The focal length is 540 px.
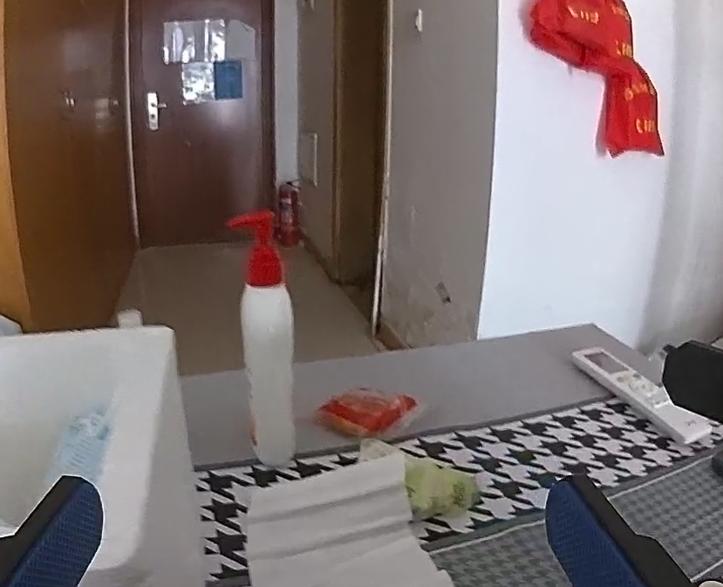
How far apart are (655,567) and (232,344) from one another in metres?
2.339

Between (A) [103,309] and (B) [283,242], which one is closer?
(A) [103,309]

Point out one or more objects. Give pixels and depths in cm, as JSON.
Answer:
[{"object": "remote", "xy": [641, 392], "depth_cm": 50.1}, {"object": "white folded cloth", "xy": [344, 553], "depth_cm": 32.8}, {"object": "white foam box", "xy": [3, 501], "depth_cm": 26.7}, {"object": "red packet", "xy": [367, 411], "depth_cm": 45.9}]

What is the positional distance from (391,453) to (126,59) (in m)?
3.718

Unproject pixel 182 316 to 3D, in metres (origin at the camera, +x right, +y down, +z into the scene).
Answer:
(-0.889, 0.109, 2.578)

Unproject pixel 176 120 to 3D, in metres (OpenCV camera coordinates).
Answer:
(-1.277, -1.228, 3.483)

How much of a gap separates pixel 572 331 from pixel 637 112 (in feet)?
3.425

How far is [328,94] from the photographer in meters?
2.908

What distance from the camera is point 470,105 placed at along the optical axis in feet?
4.863

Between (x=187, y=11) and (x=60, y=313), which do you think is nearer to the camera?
(x=60, y=313)

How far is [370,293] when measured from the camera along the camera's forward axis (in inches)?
107.93

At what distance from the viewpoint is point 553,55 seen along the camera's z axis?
1.325m

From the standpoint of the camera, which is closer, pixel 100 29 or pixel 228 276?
pixel 100 29

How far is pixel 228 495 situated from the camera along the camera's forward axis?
379 millimetres

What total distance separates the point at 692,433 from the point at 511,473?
0.637 feet

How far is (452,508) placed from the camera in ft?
1.225

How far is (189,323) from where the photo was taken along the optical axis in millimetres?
2506

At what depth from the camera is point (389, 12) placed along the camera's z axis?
1954 mm
